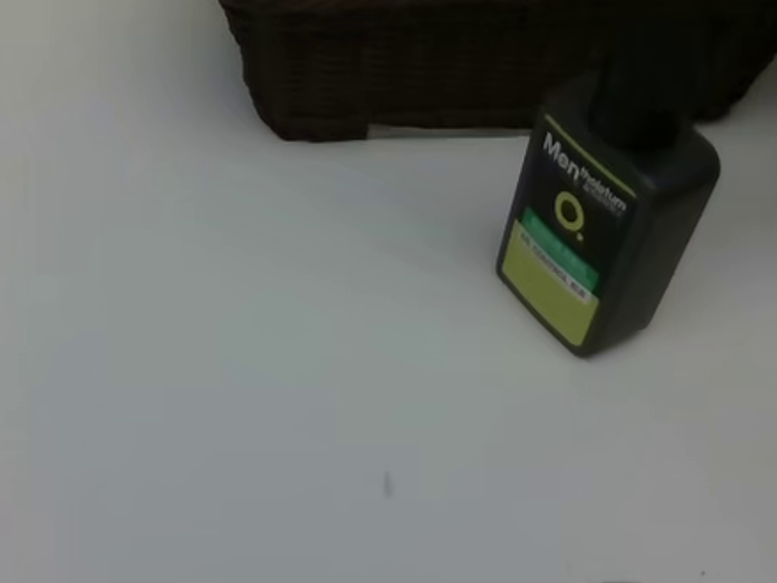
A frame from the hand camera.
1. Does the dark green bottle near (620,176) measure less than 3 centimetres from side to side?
No.
